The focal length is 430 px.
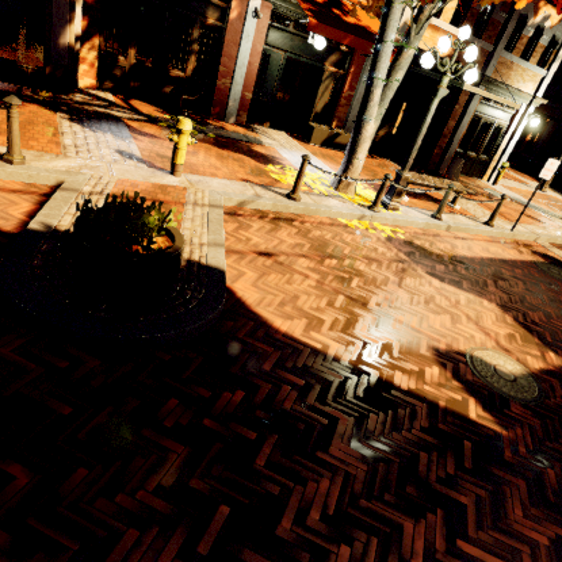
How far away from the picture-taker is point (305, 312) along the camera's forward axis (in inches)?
210

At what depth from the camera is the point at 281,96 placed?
14378mm

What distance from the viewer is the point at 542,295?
27.3 feet

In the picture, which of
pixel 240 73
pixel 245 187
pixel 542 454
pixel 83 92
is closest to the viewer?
pixel 542 454

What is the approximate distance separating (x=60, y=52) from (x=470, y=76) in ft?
27.3

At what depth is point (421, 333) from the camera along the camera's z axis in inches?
224

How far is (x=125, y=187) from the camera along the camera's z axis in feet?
21.9

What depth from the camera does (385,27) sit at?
8127mm

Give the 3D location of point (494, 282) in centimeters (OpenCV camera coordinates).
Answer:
(416, 4, 821)

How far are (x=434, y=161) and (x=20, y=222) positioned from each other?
1449 centimetres

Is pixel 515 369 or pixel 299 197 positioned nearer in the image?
pixel 515 369

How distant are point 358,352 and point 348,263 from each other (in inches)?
92.7

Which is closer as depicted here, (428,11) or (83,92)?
(428,11)

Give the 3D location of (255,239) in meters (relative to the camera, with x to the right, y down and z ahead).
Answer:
(-0.38, -0.63, 6.74)

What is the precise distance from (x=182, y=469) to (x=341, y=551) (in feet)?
4.07

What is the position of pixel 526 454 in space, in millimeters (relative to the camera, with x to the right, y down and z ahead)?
(2485, 1759, 4195)

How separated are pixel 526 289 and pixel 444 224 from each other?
98.3 inches

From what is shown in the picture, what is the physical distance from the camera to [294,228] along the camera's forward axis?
759 centimetres

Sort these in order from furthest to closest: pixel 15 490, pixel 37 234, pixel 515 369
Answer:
pixel 515 369, pixel 37 234, pixel 15 490

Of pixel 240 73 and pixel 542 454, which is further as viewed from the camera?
pixel 240 73

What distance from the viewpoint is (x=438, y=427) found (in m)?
4.19

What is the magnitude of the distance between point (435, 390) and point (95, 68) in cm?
1076

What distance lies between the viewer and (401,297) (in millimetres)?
6466
